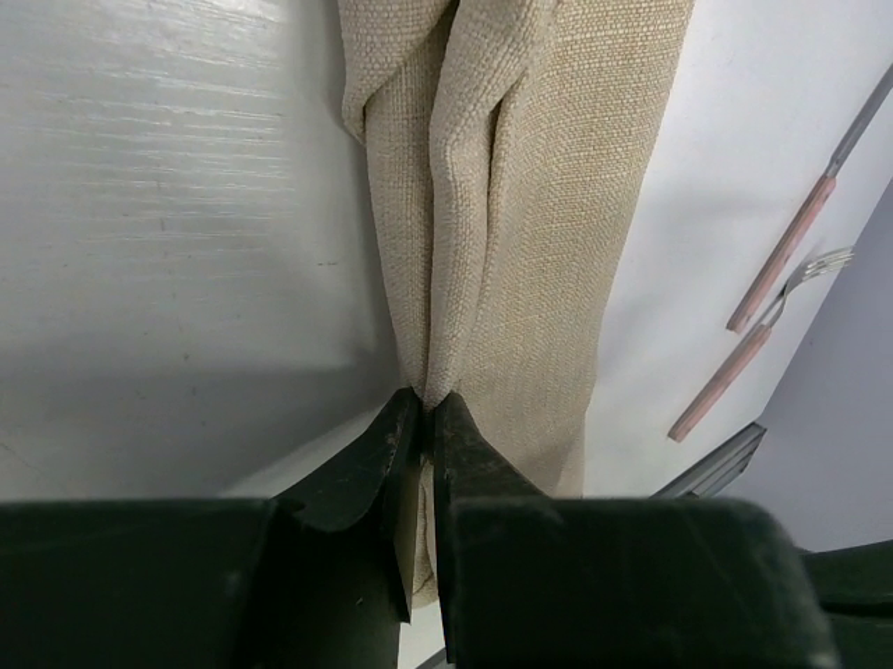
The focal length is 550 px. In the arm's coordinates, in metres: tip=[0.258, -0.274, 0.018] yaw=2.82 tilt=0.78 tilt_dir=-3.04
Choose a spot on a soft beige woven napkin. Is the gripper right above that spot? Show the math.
Soft beige woven napkin: at (504, 114)
Going straight down, the gripper lands at: (406, 385)
Offset right in the image: about 0.009 m
Offset up in the image: about 0.076 m
Image right, in the arm's axes = (cos(yaw), sin(yaw)) = (cos(2.82), sin(2.82)) = (-0.949, 0.316)
Image up, in the arm's axes = (-sin(yaw), cos(yaw)) = (-0.316, -0.949)
Move = offset right * image right + offset up * image up = 0.009 * (-0.949, 0.316) + 0.076 * (-0.316, -0.949) = (-0.033, -0.069) m
Goal = tip + move = (0.258, -0.274) + (-0.033, -0.069) = (0.225, -0.343) m
Distance to move = sqrt((-0.033)^2 + (-0.069)^2) = 0.076 m
Lined up (within 0.02 m)? 0.076 >= 0.02, so no
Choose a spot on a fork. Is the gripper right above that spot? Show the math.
Fork: at (839, 258)
Going straight down, the gripper lands at: (406, 385)
Offset right in the image: about 0.425 m
Offset up in the image: about -0.093 m (as if seen from straight overhead; perspective puts the point's pixel above the landing spot)
Image right, in the arm's axes = (cos(yaw), sin(yaw)) = (cos(2.82), sin(2.82)) = (-0.949, 0.316)
Image up, in the arm's axes = (-sin(yaw), cos(yaw)) = (-0.316, -0.949)
Move = offset right * image right + offset up * image up = 0.425 * (-0.949, 0.316) + (-0.093) * (-0.316, -0.949) = (-0.374, 0.223) m
Goal = tip + move = (0.258, -0.274) + (-0.374, 0.223) = (-0.116, -0.051) m
Distance to move = sqrt((-0.374)^2 + 0.223^2) = 0.435 m
Lined up (within 0.02 m)? 0.435 >= 0.02, so no
